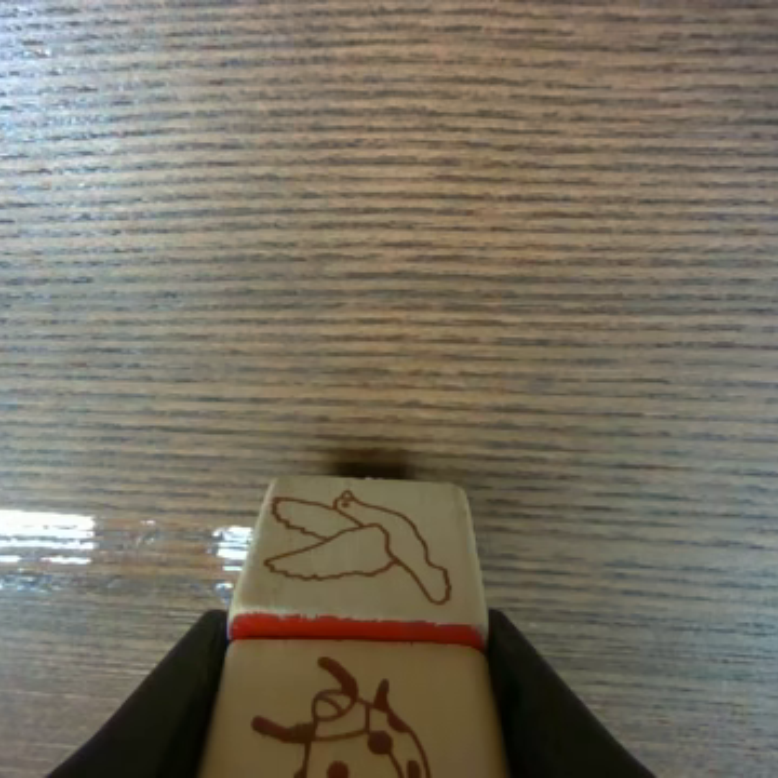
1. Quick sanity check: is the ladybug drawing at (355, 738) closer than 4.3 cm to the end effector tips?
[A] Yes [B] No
[A] Yes
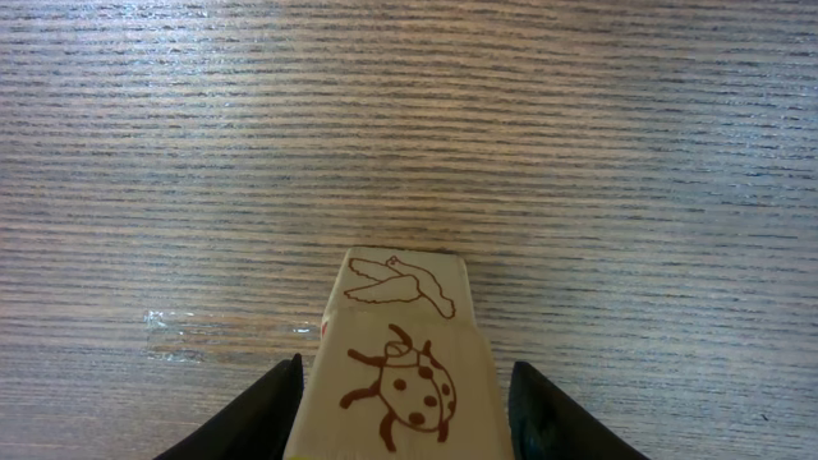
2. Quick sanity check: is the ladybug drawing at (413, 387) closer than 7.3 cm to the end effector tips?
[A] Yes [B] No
[A] Yes
